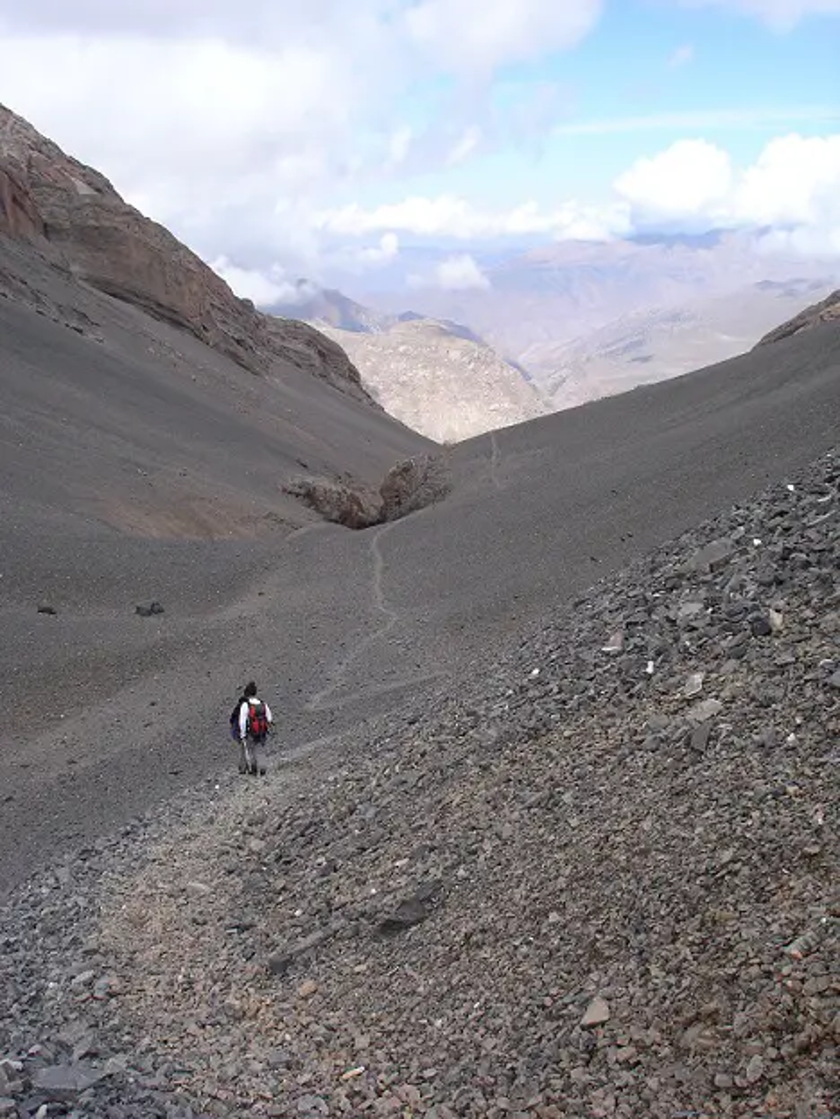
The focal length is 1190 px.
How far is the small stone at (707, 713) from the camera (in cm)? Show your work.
Opposite edges: (687, 719), (721, 702)
True size ~ 24.9 cm
Apparent size = sqrt((721 - 687)**2 + (719 - 702)**2) = 38 px
Depth = focal length * true size / apparent size = 1190 * 24.9 / 38 = 779.8 cm
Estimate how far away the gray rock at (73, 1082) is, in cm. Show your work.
Opposite edges: (32, 1081), (103, 1077)
True size ~ 37.0 cm
Apparent size = sqrt((103 - 32)**2 + (1081 - 1077)**2) = 71 px
Depth = focal length * true size / apparent size = 1190 * 37.0 / 71 = 620.1 cm
